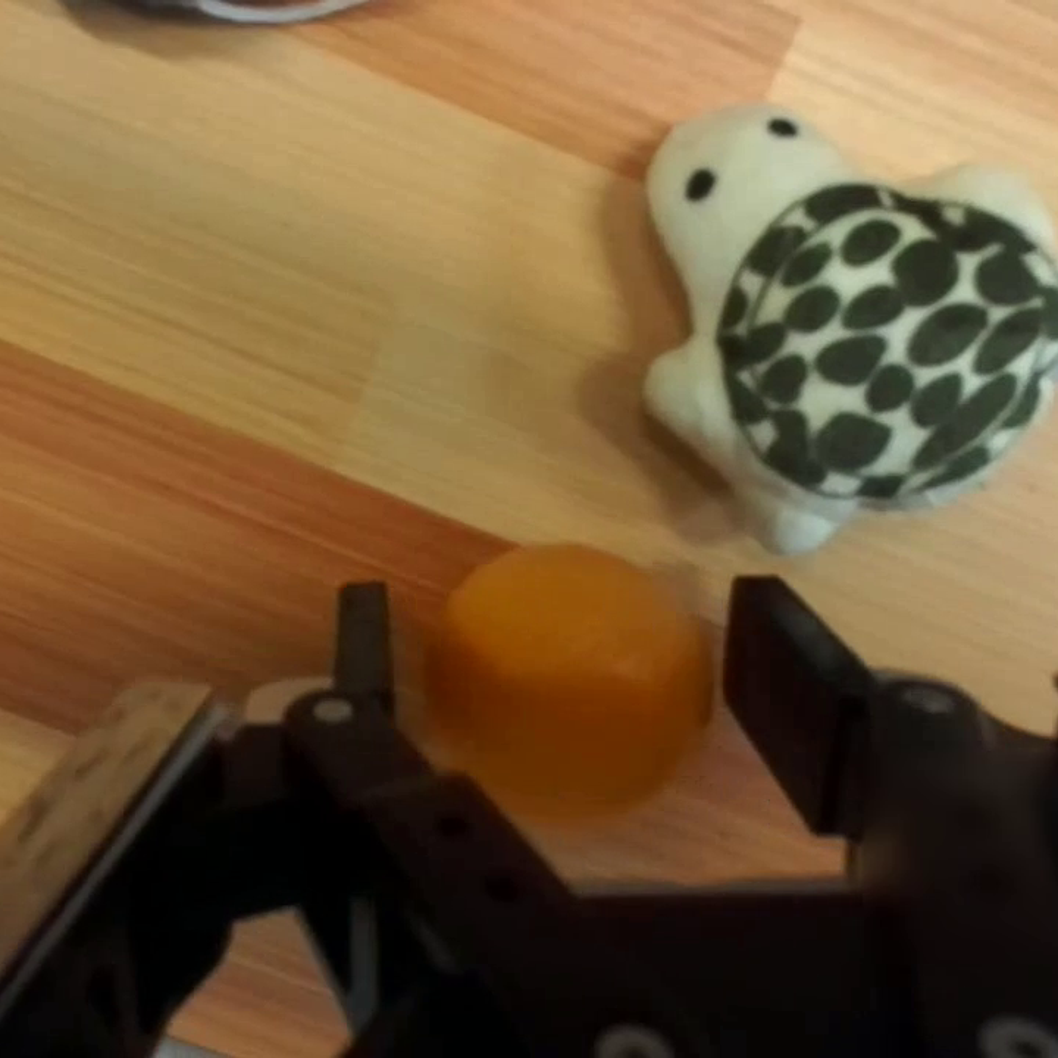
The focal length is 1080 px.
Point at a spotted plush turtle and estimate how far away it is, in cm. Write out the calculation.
Pixel: (888, 344)
Endpoints: (681, 125), (992, 470)
Size in pixels = sqrt((992 - 681)^2 + (470 - 125)^2) = 464 px
Actual size: about 6.6 cm
Depth = focal length * actual size / size in pixels = 1080 * 6.6 / 464 = 15.4 cm
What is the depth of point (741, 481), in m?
0.166
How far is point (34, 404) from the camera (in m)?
0.185
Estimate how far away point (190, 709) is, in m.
0.121
